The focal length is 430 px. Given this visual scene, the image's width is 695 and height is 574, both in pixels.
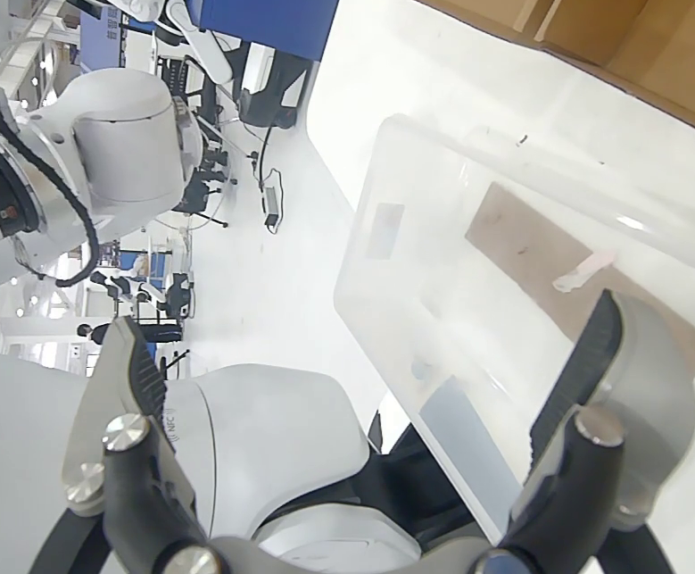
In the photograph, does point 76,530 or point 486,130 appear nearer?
point 76,530

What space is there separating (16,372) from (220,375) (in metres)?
0.20

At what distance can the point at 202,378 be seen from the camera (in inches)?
19.73

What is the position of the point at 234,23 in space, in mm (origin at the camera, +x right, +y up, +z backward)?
(-304, 735, -1165)

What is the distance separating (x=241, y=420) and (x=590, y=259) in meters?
0.36

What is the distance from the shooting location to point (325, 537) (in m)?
0.46

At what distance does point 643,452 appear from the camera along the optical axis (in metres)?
0.08

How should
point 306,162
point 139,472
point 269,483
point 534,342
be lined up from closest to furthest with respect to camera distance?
point 139,472 → point 534,342 → point 269,483 → point 306,162

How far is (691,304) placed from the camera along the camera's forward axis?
25.1 cm

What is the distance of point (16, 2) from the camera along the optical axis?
16.022 ft

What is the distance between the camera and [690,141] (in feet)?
0.83

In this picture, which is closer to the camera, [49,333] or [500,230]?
[500,230]

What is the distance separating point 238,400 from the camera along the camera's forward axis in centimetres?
47.7

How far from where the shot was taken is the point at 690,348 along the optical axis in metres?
0.25

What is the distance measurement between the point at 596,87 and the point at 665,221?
0.365 ft

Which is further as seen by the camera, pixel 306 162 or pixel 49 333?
pixel 49 333

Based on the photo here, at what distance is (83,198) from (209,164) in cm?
281.2

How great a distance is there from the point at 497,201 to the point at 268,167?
2.41 meters

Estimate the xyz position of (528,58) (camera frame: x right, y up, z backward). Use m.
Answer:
(0.154, 0.192, -0.355)

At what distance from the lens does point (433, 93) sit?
1.500 ft

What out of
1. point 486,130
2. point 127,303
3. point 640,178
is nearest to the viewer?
point 640,178

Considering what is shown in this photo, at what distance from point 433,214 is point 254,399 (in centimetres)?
28.4

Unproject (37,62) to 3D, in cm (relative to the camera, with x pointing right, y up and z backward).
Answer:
(-352.6, 258.4, -466.9)
